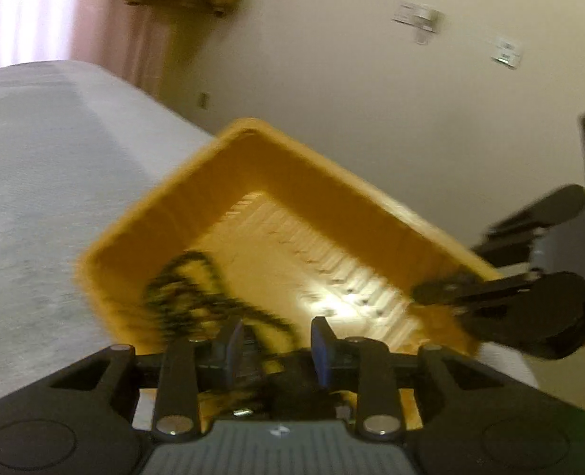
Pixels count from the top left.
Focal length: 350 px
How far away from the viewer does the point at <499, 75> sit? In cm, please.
Approx. 92.9 cm.
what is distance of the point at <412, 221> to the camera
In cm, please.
Approx. 24.2 cm.
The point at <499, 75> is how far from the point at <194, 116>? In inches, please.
Approx. 65.0 in.
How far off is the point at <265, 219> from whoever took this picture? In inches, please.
Approx. 13.2 in.
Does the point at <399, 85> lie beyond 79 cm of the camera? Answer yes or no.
Yes.
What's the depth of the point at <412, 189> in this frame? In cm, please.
Approx. 127.7 cm.
